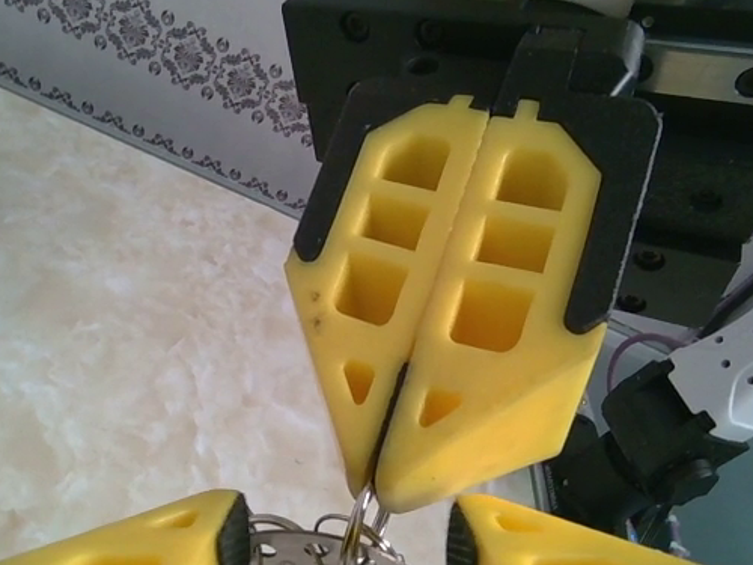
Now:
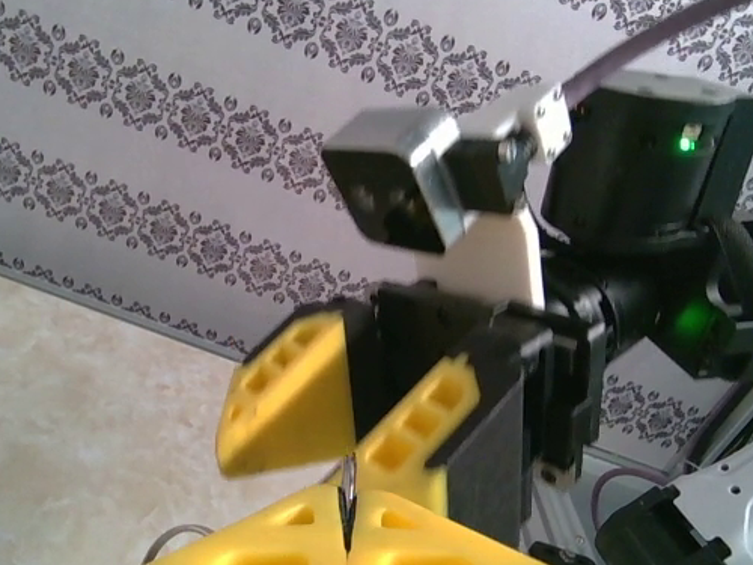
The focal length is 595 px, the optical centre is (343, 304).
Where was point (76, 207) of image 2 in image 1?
[94, 23]
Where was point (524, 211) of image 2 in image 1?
moved
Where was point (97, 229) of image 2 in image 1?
[117, 51]
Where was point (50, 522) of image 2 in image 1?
[82, 343]
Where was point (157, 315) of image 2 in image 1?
[180, 150]
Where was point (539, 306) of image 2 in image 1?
hidden
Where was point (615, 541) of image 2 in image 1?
[623, 404]
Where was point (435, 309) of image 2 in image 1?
moved
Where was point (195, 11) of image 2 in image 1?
out of view
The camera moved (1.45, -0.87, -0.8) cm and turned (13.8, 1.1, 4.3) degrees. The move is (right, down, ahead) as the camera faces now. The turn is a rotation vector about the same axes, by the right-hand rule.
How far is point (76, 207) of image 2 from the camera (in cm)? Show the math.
Same point in image 1: (94, 23)
Lens distortion: small
With the camera's turn undone = (94, 23) rotated by (-13.8, -1.1, -4.3) degrees = (86, 199)
Disparity in x = 86 − 76 = 10 px
Pixels from centre = 86 − 343 = -257 px
Depth = (focal length × move right − pixels from centre × move ahead) / disparity = (595 × 1.45 − (-257) × (-0.8)) / 10 = (862.75 − 205.6) / 10 = 657.15 / 10 = 65.7 cm
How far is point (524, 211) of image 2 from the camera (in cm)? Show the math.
Same point in image 1: it moved, so can't triangulate
Depth ≈ 18.3 cm
